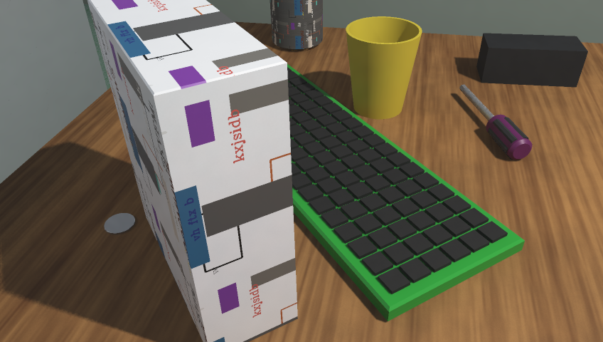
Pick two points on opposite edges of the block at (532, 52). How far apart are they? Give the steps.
Actual size ≈ 6.1 cm
Endpoints: (531, 85), (533, 35)
Apparent size = √((533 − 531)² + (85 − 35)²) = 50 px
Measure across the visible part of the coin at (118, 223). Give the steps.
Actual size ≈ 2.5 cm
Endpoints: (104, 228), (134, 218)
Apparent size = √((134 − 104)² + (228 − 218)²) = 32 px
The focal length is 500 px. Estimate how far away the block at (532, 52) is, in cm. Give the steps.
Distance from the camera = focal length × actual size / apparent size = 500 × 6.1 / 50 = 61.0 cm
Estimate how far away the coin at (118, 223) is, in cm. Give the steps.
Distance from the camera = focal length × actual size / apparent size = 500 × 2.5 / 32 = 39.1 cm
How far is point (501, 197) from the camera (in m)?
0.445
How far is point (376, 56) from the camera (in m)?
0.506
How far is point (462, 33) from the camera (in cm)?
253.4
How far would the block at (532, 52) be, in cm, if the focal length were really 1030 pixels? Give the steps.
Distance from the camera = focal length × actual size / apparent size = 1030 × 6.1 / 50 = 125.7 cm
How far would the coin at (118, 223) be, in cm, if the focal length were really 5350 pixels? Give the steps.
Distance from the camera = focal length × actual size / apparent size = 5350 × 2.5 / 32 = 418.0 cm
